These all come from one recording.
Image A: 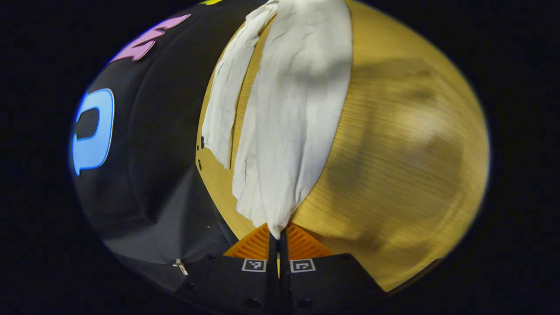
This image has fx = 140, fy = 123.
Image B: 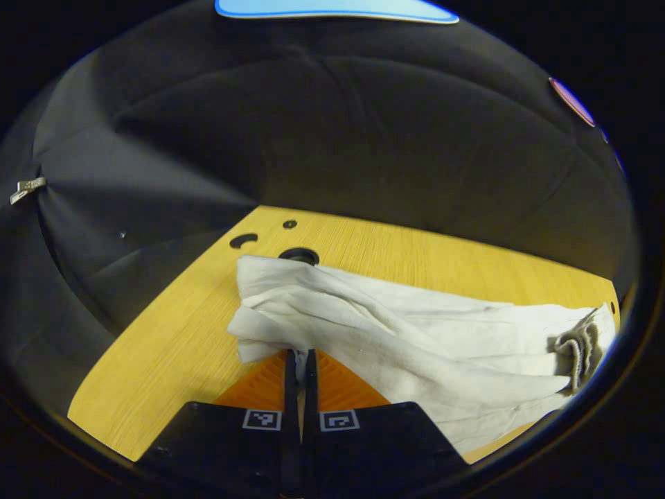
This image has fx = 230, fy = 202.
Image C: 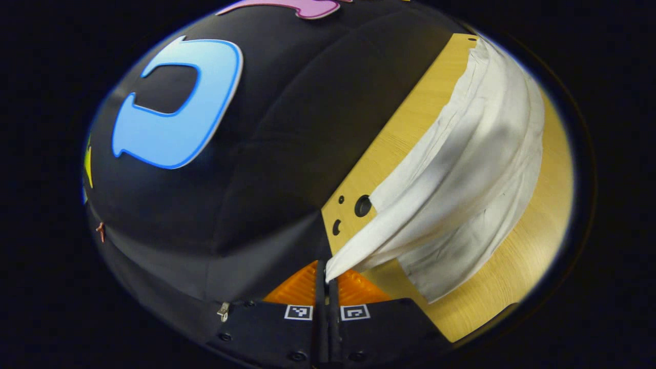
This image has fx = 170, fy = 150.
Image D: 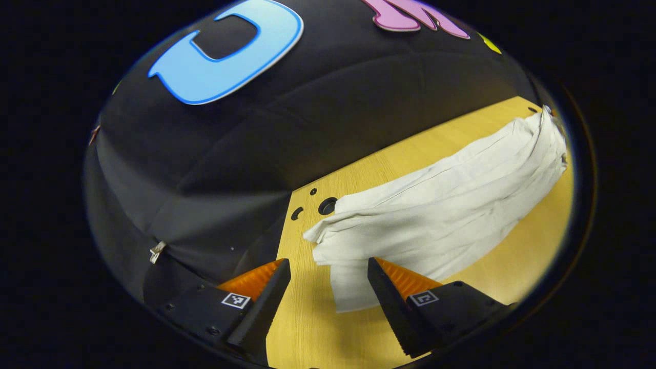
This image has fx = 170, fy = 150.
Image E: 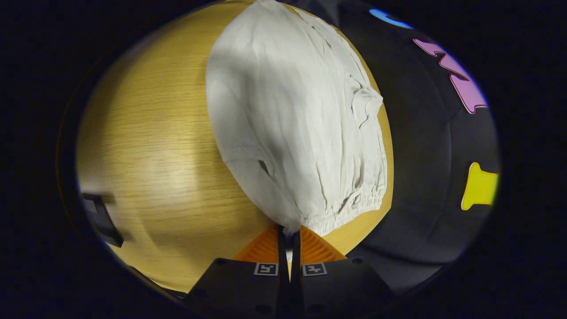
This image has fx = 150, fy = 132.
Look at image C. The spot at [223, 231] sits 37.0 centimeters from the camera.
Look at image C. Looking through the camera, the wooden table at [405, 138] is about 32.2 centimeters away.
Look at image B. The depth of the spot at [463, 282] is 25.8 centimeters.
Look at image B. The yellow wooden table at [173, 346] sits 15.9 centimeters from the camera.
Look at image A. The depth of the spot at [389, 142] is 6.3 centimeters.
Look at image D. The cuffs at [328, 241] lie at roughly 28.6 centimeters from the camera.
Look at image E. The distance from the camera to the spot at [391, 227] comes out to 35.6 centimeters.
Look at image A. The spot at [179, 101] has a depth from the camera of 37.6 centimeters.
